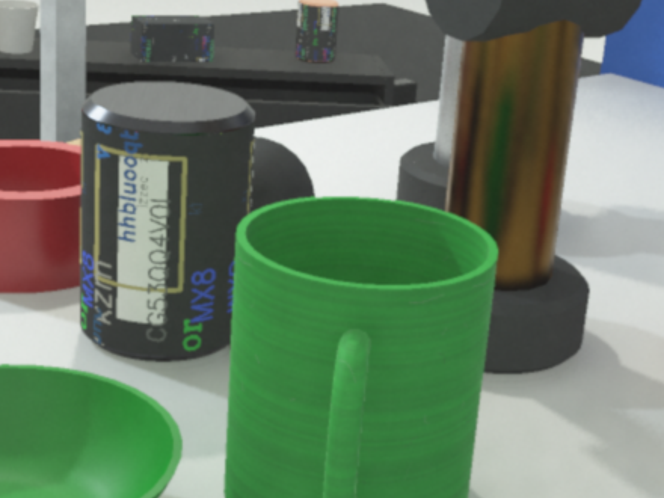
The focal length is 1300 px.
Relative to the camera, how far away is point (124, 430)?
1.575 ft

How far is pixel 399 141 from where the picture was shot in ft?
3.097

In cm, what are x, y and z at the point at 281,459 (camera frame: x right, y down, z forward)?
(-1.7, 7.1, 44.2)

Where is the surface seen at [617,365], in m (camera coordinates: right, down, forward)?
(0.136, 0.056, 0.607)

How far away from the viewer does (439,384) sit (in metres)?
0.432

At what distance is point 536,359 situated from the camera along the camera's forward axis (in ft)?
1.929

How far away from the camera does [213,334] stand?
22.98 inches

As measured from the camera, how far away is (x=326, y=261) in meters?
0.500

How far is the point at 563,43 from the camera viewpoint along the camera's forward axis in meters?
0.556

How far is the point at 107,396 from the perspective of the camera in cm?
48.9

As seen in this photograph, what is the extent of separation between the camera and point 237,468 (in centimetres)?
46.2
